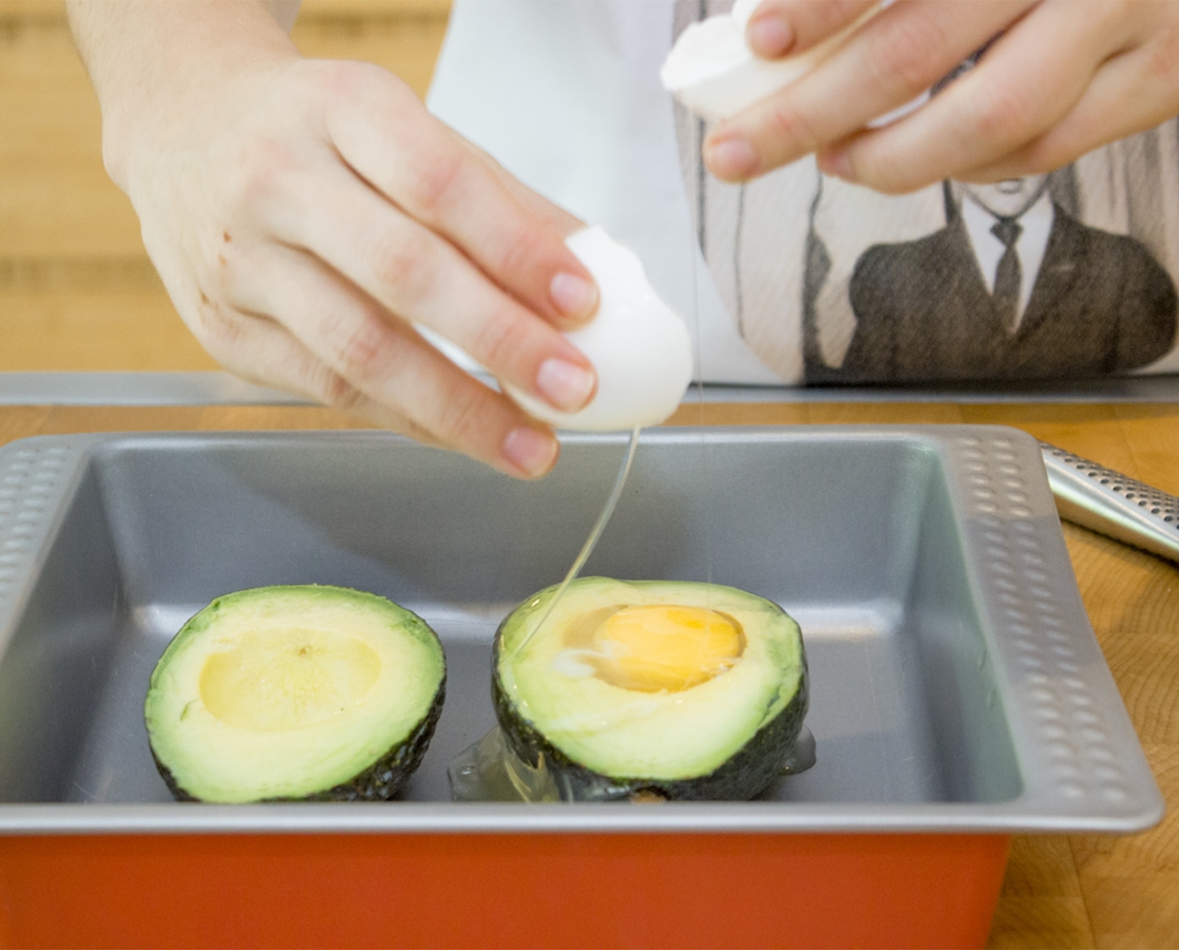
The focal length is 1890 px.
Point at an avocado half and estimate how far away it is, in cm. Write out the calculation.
Position in the image: (652, 688)
Edges: (492, 679), (805, 698)
Size in the image = sqrt((805 - 492)^2 + (698 - 679)^2) = 314 px
Physical size: about 8.7 cm
Depth = focal length * physical size / size in the image = 1890 * 8.7 / 314 = 52.4 cm
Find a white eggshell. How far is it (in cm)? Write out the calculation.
Position in the image: (622, 344)
Edges: (622, 245), (624, 426)
Size in the image = sqrt((624 - 622)^2 + (426 - 245)^2) = 181 px
Physical size: about 4.5 cm
Depth = focal length * physical size / size in the image = 1890 * 4.5 / 181 = 47.0 cm
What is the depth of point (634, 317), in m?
0.46
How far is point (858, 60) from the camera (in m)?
0.44
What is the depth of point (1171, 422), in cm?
70.1
